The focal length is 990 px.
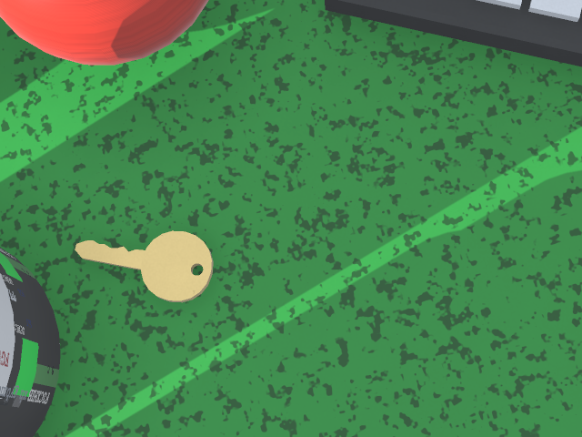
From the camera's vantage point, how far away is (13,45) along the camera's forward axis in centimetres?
34.6

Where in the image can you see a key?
(161, 263)

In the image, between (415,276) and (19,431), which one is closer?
(19,431)

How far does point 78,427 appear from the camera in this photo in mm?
314

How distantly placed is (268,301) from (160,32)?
9.2 centimetres

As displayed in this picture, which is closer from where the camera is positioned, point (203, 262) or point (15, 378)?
point (15, 378)

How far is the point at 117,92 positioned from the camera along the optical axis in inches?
13.38

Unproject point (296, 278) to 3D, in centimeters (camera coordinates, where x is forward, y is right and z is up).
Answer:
(32.1, 0.2, -1.9)

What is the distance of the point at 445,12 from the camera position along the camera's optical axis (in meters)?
0.324

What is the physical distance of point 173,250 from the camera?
1.057 ft

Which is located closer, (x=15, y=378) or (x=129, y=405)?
(x=15, y=378)

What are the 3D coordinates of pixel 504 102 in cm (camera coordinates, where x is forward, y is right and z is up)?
(33.0, 7.1, 3.9)

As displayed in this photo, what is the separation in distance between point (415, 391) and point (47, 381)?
0.114 metres

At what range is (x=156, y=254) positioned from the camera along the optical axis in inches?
12.69

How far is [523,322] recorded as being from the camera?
0.313 metres

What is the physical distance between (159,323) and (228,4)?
11.4cm

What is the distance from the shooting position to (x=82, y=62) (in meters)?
0.313

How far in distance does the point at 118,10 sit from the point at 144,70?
0.178ft
